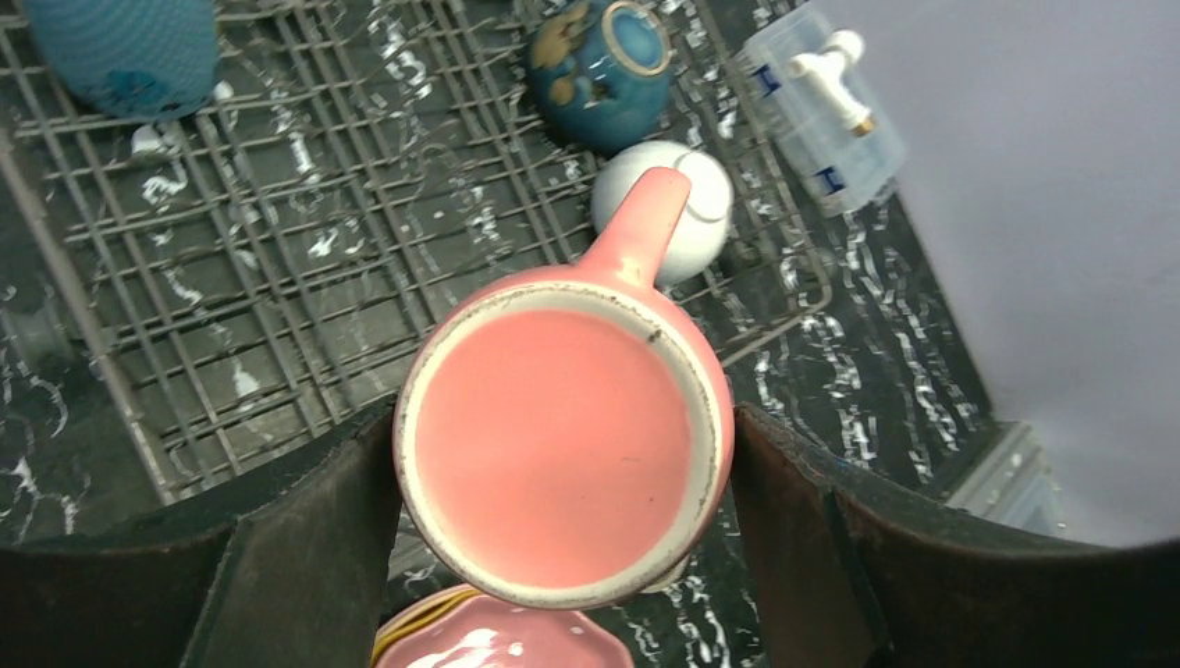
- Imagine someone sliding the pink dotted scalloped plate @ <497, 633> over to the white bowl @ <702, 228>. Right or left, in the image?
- Right
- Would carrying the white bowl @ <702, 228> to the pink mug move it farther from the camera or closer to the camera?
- Closer
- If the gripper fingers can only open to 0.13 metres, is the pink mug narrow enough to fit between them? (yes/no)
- Yes
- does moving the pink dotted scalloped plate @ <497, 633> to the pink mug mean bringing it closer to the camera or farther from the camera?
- Closer
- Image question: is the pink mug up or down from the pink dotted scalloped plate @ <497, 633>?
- Up
